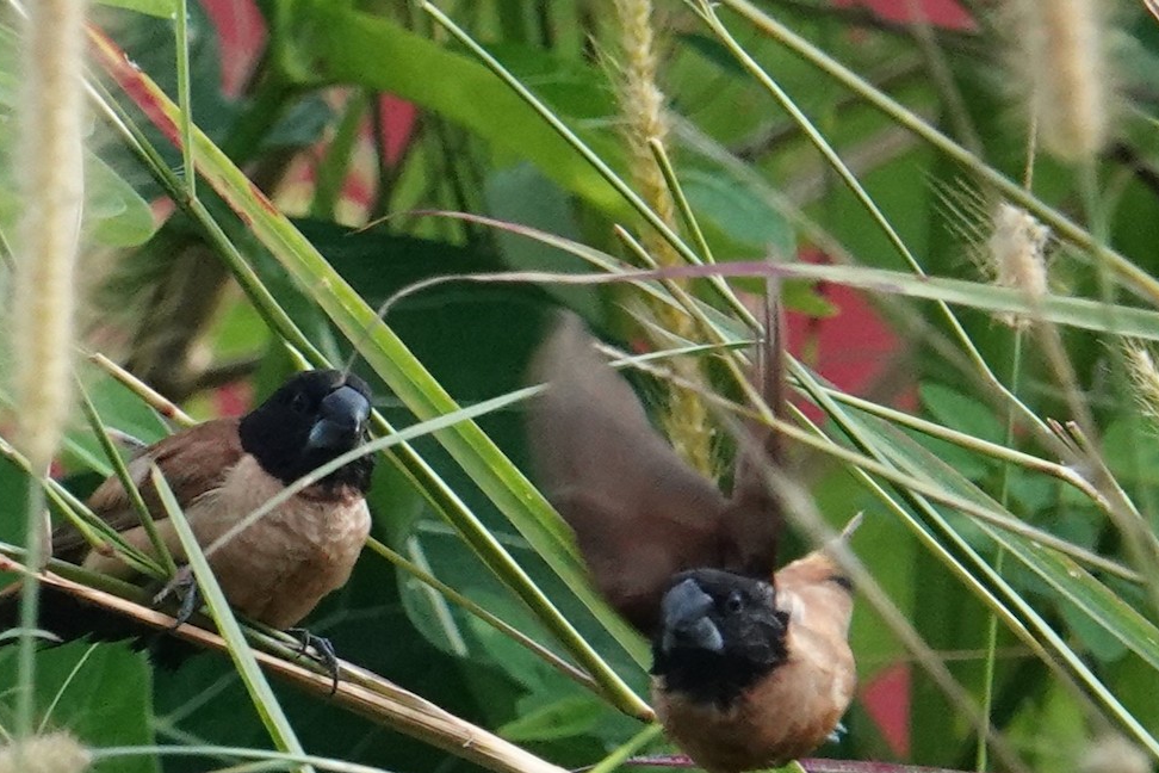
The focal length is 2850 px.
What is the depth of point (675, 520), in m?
0.605
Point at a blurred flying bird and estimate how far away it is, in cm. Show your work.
Pixel: (696, 566)
Edges: (555, 325), (809, 750)
Span in pixels = √((809 − 555)² + (750 − 325)²) = 495 px
True span ≈ 10.4 cm
Depth = focal length × true span ÷ span in pixels = 2850 × 10.4 ÷ 495 = 59.9 cm
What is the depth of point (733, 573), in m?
0.605
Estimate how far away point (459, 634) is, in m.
0.750
